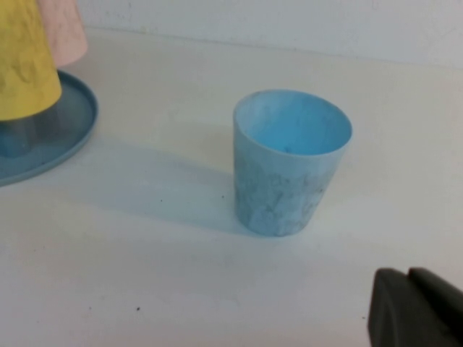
> real length of the light blue cup located at (x=291, y=160)?
107 mm
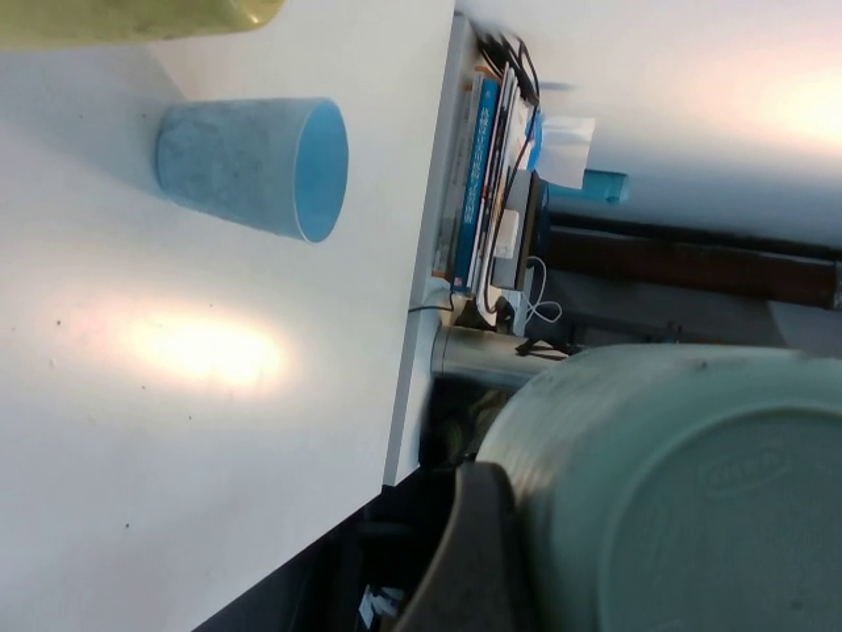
> real length of the blue cup located at (x=255, y=166)?
108 mm
